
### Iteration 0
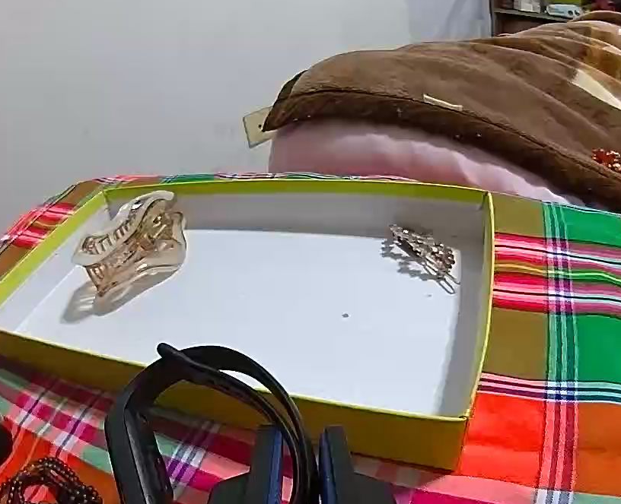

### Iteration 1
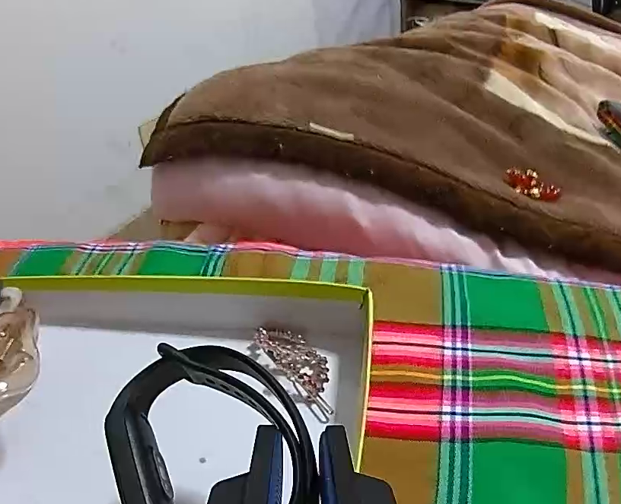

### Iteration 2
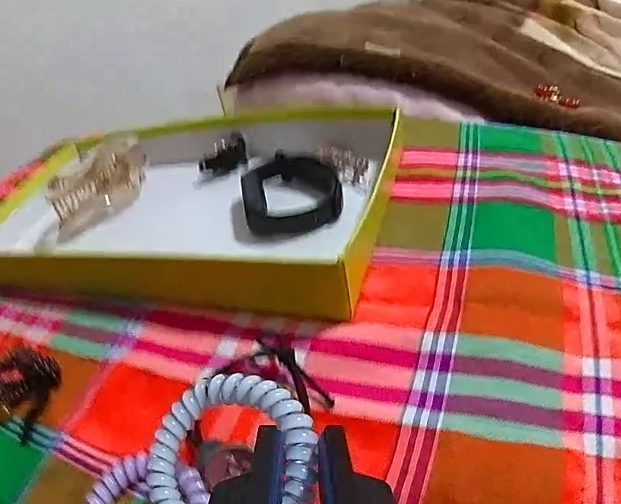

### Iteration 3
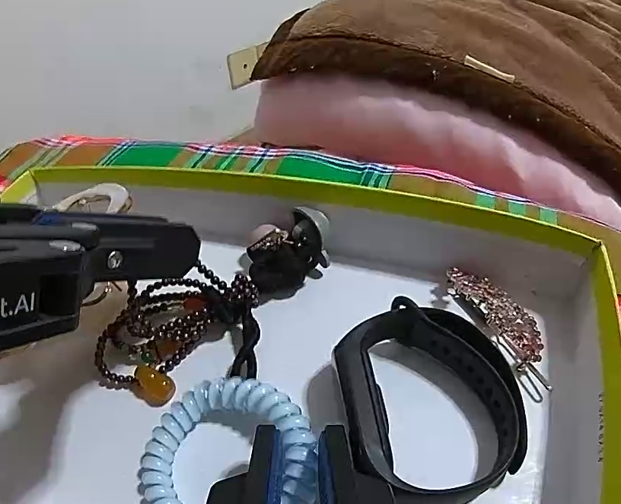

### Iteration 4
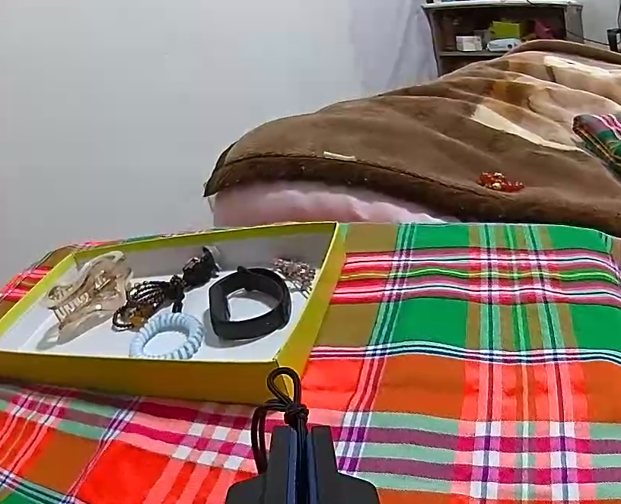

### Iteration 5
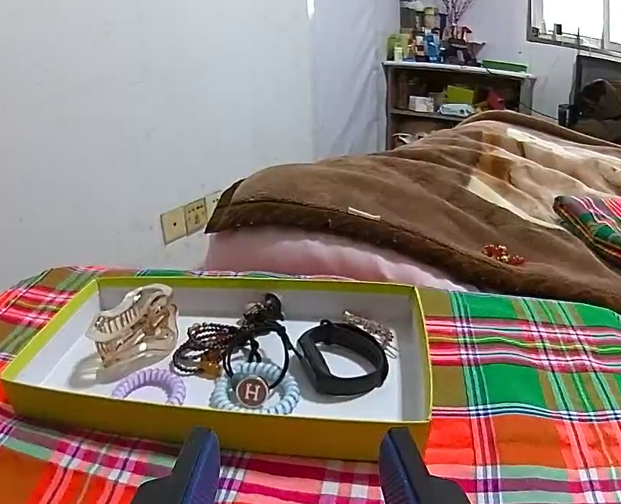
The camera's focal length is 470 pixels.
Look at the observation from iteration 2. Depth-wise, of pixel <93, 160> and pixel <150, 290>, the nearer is pixel <150, 290>.
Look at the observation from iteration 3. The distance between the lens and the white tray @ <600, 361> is 12 centimeters.
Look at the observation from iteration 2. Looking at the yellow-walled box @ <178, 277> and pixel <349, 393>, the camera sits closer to pixel <349, 393>.
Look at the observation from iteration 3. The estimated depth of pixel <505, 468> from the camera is 11 centimeters.
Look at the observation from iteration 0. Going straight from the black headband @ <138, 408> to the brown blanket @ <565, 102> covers 54 centimeters.
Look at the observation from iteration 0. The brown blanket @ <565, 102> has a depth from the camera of 47 centimeters.
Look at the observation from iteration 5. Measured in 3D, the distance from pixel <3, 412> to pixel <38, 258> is 81 centimeters.
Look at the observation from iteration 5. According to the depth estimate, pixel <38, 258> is 96 centimeters from the camera.
